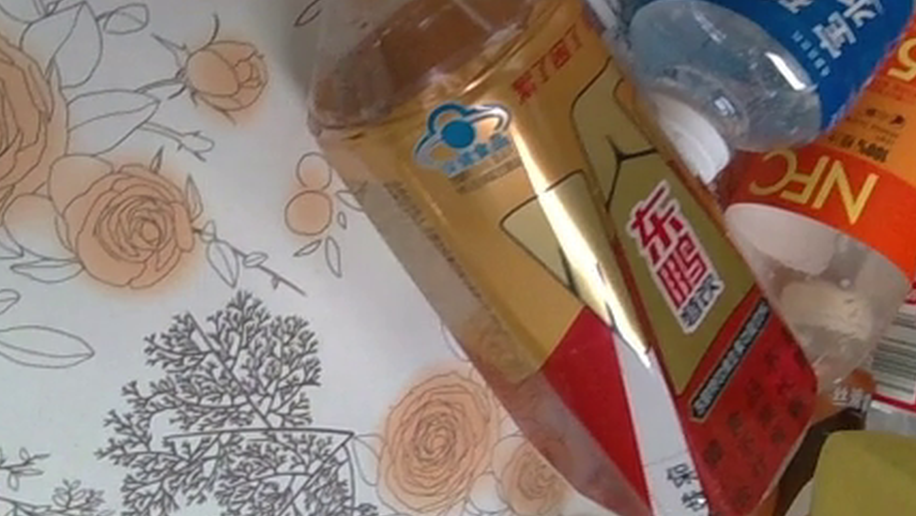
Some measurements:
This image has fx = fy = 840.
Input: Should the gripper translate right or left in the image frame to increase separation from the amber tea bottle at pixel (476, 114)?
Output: left
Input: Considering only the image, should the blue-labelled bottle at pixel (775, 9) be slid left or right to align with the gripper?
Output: left
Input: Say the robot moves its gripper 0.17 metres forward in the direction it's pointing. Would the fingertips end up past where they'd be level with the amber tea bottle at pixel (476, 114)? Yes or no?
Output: yes
